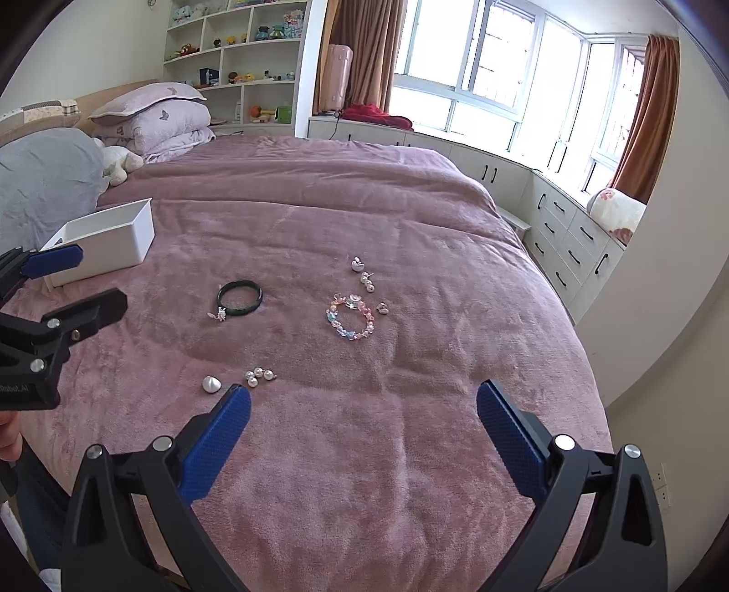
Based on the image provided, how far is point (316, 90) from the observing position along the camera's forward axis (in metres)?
1.64

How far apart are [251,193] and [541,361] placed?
78.2cm

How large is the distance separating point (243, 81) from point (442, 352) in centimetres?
196.1

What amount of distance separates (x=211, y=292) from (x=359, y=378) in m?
0.27

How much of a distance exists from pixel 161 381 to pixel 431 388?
33.7 centimetres

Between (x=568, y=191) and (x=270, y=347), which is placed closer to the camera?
(x=270, y=347)

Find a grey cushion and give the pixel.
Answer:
(46, 182)

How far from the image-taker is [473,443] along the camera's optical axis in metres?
0.27

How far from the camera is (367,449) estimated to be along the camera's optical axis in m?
0.26

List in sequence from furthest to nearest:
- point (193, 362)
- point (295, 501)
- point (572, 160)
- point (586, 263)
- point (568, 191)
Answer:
point (572, 160) > point (568, 191) > point (586, 263) > point (193, 362) > point (295, 501)

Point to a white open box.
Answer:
[103, 242]

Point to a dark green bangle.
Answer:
[239, 297]

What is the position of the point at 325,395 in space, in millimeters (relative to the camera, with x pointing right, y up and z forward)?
(-45, -108, 309)

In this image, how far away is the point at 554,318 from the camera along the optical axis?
0.46 meters

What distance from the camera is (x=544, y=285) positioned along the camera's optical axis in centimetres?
54.8

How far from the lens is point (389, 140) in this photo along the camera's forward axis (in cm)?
179.1

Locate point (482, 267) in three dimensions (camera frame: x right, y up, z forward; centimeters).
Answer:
(24.8, 7.5, 55.0)

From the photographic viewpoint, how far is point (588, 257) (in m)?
1.17

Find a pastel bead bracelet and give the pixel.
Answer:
[350,317]

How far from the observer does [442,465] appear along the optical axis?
0.25m

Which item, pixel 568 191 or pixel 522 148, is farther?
pixel 522 148
